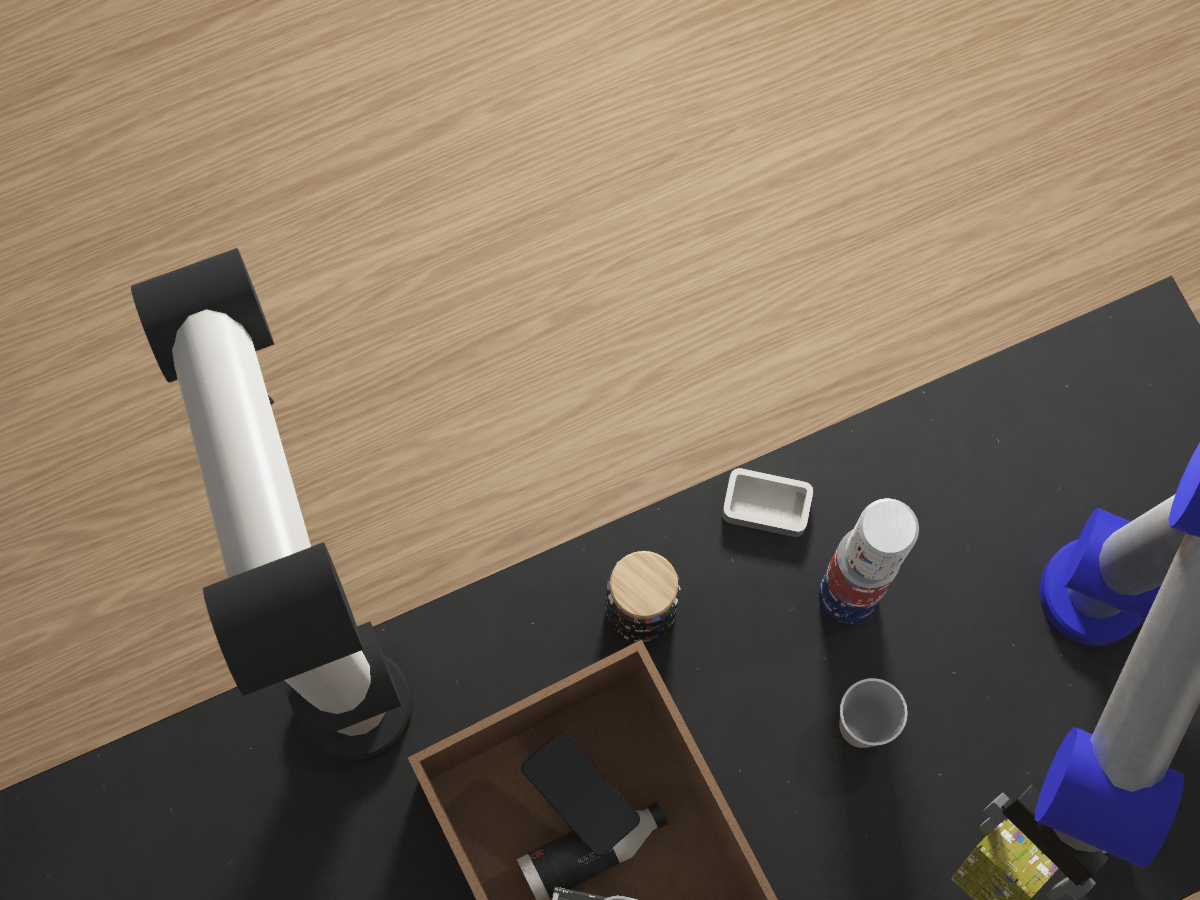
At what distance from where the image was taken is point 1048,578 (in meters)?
2.500

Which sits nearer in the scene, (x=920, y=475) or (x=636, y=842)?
(x=636, y=842)

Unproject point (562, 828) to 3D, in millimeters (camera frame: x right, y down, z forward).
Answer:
(-45, 458, 2443)

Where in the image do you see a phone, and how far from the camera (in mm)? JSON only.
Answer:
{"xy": [580, 793], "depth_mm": 2369}

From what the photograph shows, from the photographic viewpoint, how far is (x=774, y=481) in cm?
253.9

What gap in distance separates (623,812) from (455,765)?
22.4 cm

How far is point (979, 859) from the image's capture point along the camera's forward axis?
2.232 metres

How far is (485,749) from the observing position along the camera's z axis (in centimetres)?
245.5

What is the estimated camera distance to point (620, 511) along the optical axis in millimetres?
3537

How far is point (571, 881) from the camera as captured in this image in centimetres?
237.8

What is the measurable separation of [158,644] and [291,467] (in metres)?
0.382

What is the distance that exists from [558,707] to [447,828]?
0.752 feet

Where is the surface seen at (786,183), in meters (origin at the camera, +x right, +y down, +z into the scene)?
(0.343, -0.490, 3.713)

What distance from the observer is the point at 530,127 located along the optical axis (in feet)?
12.275

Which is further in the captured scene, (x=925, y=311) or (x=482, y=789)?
(x=925, y=311)

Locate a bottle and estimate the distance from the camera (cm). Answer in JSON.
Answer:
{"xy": [578, 860], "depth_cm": 237.4}

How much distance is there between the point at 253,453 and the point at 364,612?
1625 millimetres

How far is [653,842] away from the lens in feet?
8.001

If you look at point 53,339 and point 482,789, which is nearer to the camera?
point 482,789
